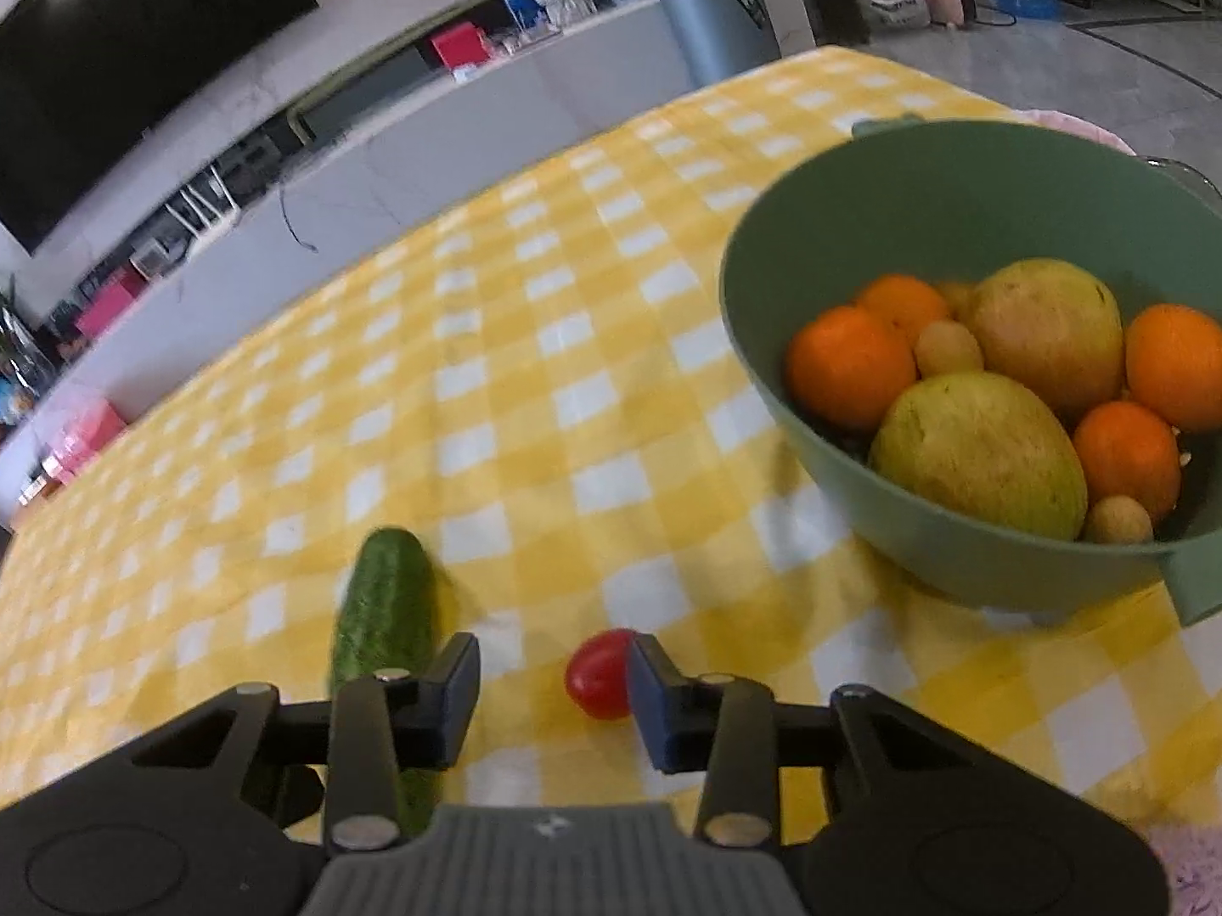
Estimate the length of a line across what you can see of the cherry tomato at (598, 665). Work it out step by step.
Real size ≈ 2.8 cm
Opposite edges: (594, 718), (602, 632)
Apparent size = √((602 − 594)² + (718 − 632)²) = 86 px
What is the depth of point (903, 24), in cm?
131.3
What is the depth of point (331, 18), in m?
1.329
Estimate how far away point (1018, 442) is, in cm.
13.1
